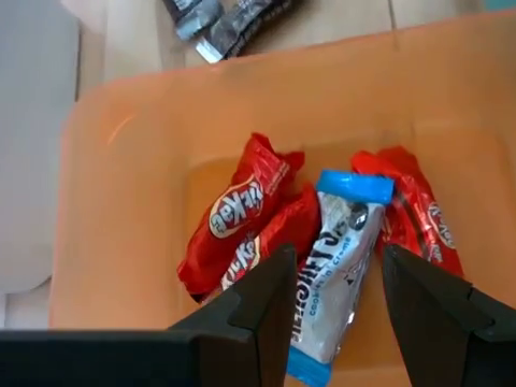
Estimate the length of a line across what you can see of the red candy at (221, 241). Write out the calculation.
Actual size ≈ 6.9 cm
Edges: (191, 293), (275, 153)
Size in pixels = √((275 − 191)² + (293 − 153)²) = 163 px
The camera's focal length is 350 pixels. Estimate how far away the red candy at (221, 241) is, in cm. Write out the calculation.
Distance from the camera = focal length × actual size / size in pixels = 350 × 6.9 / 163 = 14.8 cm
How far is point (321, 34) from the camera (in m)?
0.191
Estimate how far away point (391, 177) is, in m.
0.145
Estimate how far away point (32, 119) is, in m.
0.172
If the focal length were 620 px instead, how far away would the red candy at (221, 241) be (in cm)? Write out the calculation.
Distance from the camera = focal length × actual size / size in pixels = 620 × 6.9 / 163 = 26.2 cm
